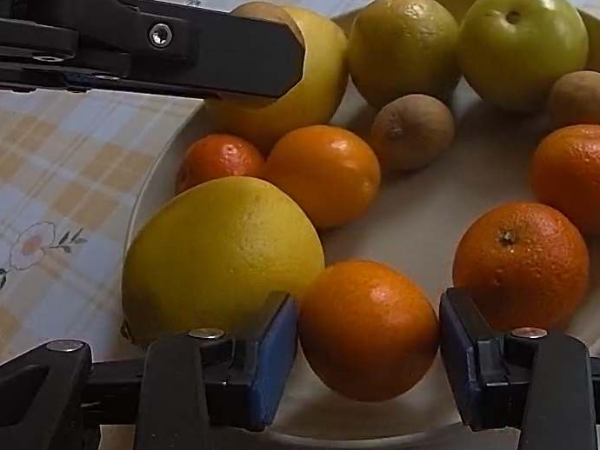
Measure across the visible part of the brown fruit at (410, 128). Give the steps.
Actual size ≈ 2.4 cm
Endpoints: (395, 101), (430, 162)
Size in pixels = sqrt((430 - 395)^2 + (162 - 101)^2) = 70 px
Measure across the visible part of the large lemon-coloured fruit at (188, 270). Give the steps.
Actual size ≈ 5.9 cm
Endpoints: (122, 306), (302, 210)
Size in pixels = sqrt((302 - 122)^2 + (306 - 210)^2) = 204 px
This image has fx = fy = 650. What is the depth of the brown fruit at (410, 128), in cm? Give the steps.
Depth = focal length * actual size / size in pixels = 650 * 2.4 / 70 = 22.3 cm
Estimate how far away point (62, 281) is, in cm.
26.8
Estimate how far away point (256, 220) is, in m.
0.17
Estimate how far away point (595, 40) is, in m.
0.22
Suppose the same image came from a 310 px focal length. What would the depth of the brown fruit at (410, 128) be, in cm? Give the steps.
Depth = focal length * actual size / size in pixels = 310 * 2.4 / 70 = 10.6 cm
